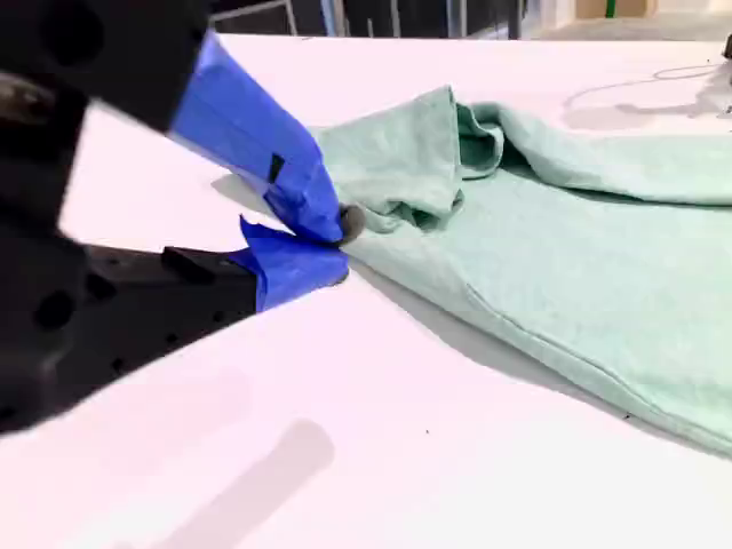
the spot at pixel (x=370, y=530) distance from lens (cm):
11
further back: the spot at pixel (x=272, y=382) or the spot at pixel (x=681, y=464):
spot at pixel (x=272, y=382)
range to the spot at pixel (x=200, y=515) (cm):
12
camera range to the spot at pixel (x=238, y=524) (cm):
11
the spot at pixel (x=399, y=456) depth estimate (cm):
12
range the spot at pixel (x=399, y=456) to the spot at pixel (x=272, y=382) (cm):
5
